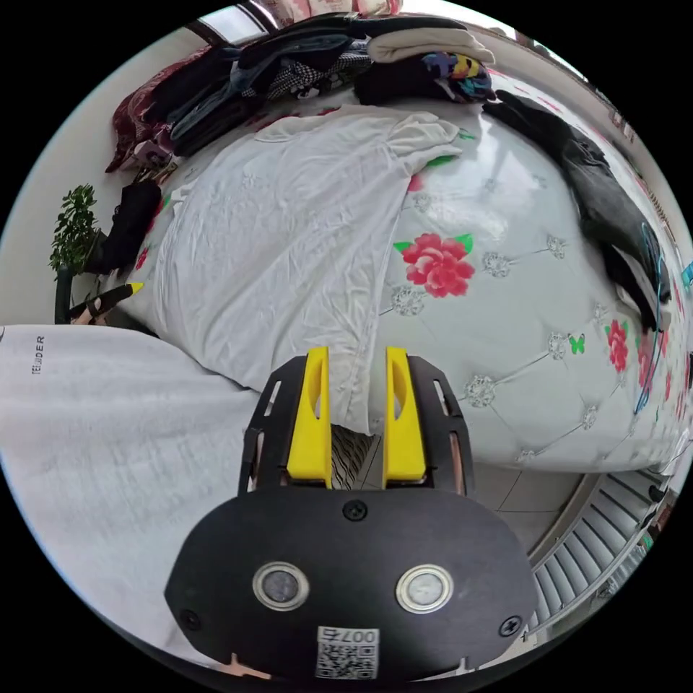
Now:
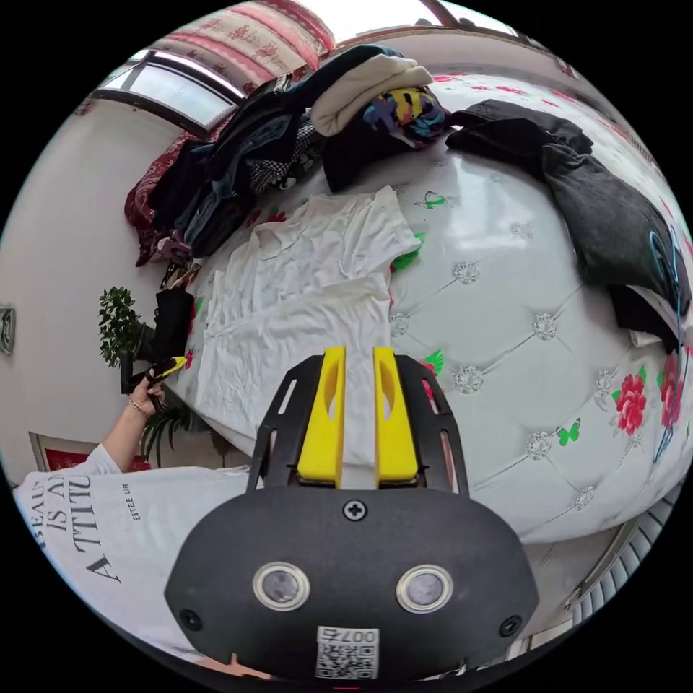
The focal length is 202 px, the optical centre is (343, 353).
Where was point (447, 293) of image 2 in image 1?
[476, 194]
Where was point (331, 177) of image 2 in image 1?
[362, 95]
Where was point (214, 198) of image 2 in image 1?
[221, 95]
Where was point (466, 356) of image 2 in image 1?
[494, 245]
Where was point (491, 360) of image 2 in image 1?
[515, 255]
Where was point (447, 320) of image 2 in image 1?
[477, 212]
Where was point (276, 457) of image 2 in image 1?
on the gripper
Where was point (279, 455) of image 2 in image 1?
on the gripper
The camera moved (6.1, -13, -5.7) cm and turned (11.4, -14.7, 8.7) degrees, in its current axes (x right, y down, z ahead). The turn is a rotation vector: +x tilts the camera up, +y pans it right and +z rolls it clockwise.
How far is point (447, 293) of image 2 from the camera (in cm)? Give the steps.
Same point in image 1: (476, 194)
Lens distortion: too large to triangulate
Depth ≈ 24.2 cm
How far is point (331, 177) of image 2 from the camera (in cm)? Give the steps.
Same point in image 1: (362, 95)
Lens distortion: too large to triangulate
Depth ≈ 38.8 cm
